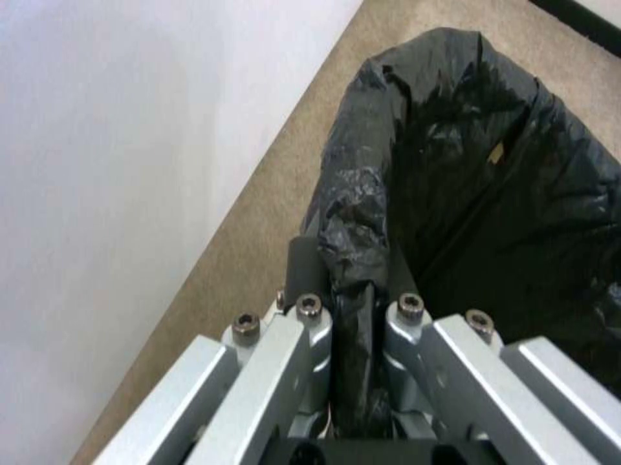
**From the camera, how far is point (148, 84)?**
26.0 centimetres.

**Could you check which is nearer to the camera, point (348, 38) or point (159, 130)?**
Point (159, 130).

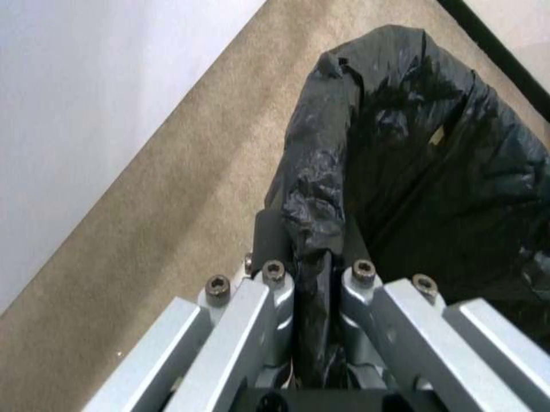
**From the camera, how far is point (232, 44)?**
61.9 centimetres.

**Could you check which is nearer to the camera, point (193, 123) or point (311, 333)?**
Point (311, 333).

